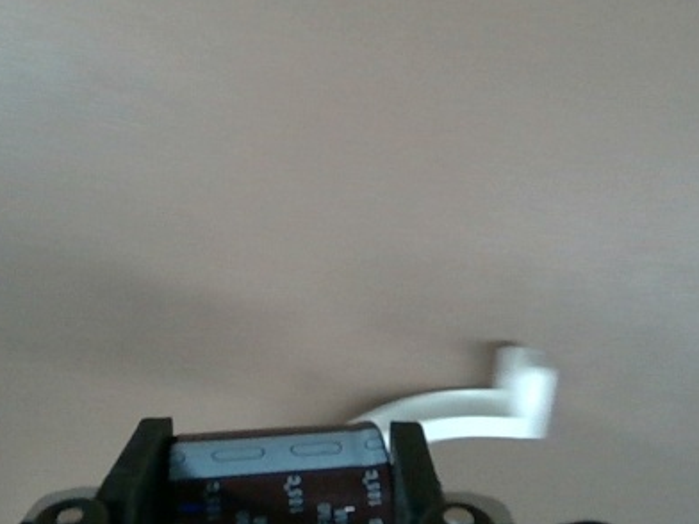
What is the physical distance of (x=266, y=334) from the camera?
256 mm

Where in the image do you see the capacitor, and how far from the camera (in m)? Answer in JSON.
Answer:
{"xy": [280, 494], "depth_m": 0.140}

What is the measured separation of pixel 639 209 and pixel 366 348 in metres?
0.112

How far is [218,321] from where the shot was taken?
25.6cm

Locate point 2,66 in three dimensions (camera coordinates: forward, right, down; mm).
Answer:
(245, -128, -72)

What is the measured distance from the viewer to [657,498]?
0.872ft

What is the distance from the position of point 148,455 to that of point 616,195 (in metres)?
0.190

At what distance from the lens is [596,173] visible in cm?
25.4

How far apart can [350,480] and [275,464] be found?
0.051 ft

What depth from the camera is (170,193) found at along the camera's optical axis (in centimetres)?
25.1

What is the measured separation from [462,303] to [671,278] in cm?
7.7

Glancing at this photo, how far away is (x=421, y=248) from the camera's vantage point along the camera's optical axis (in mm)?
255

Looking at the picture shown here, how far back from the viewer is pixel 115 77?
0.246 m

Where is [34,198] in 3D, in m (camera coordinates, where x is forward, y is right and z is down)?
(0.250, -0.116, -0.023)

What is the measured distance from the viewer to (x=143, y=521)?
133mm
